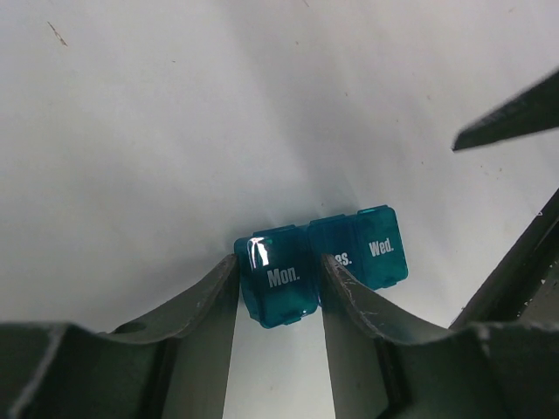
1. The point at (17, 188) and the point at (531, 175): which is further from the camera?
the point at (531, 175)
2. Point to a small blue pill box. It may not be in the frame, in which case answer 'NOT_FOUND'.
(371, 249)
